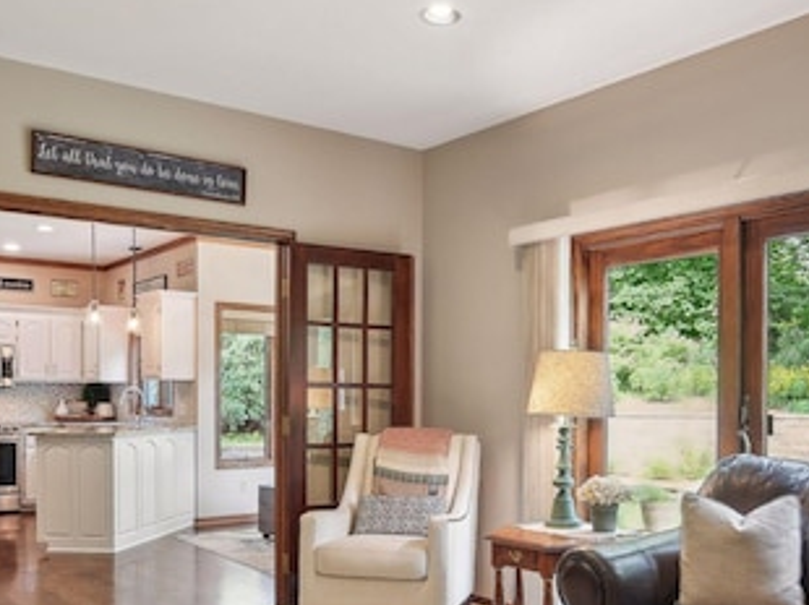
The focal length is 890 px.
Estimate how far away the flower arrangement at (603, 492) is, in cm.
399.4
